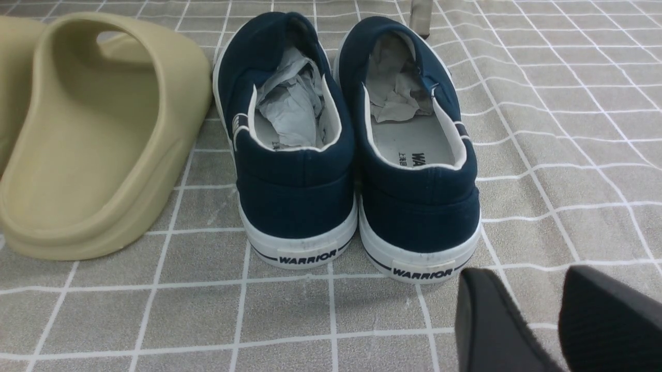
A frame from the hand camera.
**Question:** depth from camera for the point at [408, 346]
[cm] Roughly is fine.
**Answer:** 23 centimetres

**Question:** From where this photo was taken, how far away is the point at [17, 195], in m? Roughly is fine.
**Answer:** 0.27 metres

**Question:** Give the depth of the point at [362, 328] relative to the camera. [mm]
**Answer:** 241 millimetres

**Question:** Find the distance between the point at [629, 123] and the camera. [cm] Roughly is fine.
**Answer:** 38 centimetres

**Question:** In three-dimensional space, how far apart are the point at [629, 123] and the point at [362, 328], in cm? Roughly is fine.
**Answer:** 29 centimetres

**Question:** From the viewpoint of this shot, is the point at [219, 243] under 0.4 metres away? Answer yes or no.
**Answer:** yes

